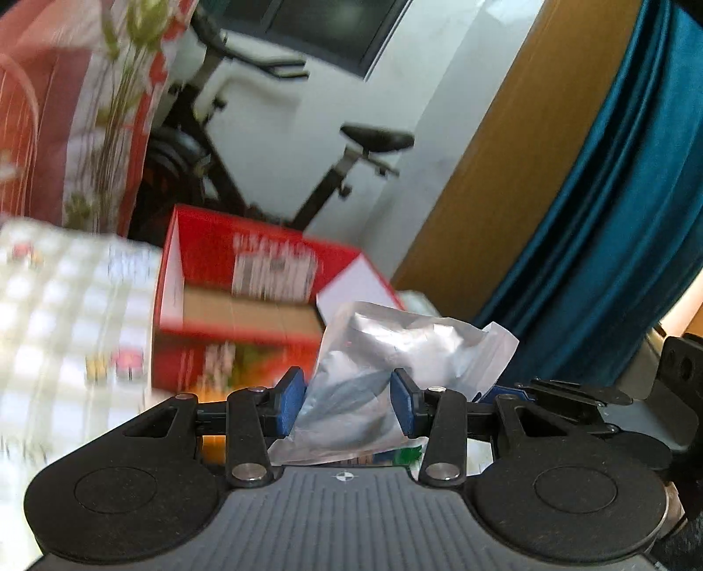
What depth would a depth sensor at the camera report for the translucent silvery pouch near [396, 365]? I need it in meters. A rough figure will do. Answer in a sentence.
It's about 0.14 m away.

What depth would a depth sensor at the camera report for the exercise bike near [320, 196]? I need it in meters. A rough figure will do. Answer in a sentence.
It's about 1.07 m away.

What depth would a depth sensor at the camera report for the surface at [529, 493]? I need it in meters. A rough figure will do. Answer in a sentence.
It's about 0.05 m away.

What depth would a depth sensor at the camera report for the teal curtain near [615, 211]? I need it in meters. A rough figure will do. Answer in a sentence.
It's about 0.61 m away.

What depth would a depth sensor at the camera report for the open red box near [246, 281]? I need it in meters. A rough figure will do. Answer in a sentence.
It's about 0.48 m away.

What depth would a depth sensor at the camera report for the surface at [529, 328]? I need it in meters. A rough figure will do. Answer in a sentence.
It's about 0.85 m away.

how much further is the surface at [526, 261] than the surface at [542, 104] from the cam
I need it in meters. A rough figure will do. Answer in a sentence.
I'd say 0.21 m.

